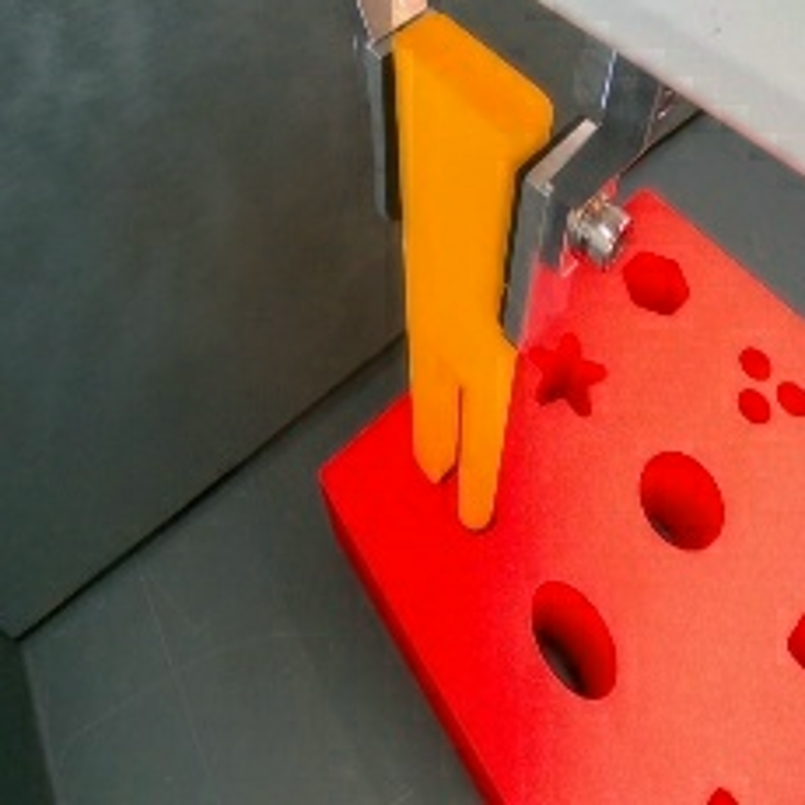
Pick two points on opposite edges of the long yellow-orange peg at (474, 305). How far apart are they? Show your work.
Physical size: about 14.6 cm
Edge pixels: (474, 40), (474, 526)
Size in pixels = 526 - 40 = 486 px
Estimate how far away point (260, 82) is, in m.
0.285
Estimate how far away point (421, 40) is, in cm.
12.0
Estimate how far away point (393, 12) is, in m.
0.121
